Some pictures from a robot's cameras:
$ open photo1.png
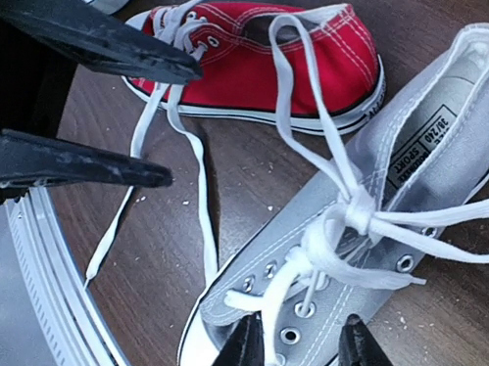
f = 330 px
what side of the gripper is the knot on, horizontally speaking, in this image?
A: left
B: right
B
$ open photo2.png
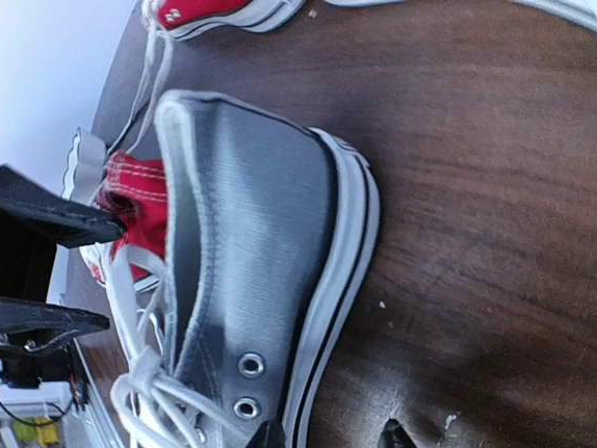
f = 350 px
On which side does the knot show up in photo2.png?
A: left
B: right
A
